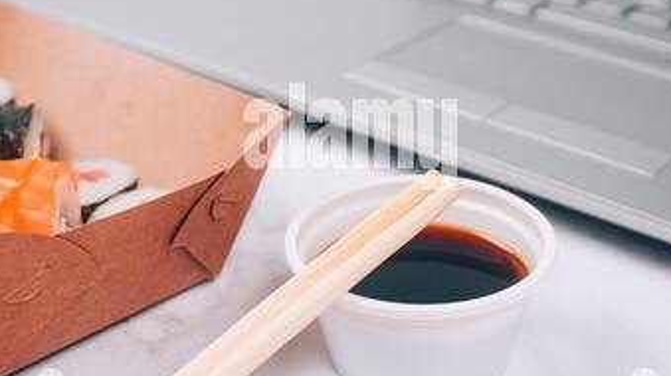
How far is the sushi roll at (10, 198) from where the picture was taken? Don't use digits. Four hundred thirty-two millimetres
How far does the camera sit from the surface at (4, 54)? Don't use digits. Five hundred twenty-five millimetres
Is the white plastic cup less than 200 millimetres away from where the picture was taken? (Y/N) N
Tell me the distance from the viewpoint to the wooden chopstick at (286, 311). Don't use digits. Three hundred seventy-eight millimetres
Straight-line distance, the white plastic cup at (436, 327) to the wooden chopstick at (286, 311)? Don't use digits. Thirty-eight millimetres
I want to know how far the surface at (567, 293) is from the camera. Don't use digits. Four hundred forty-two millimetres
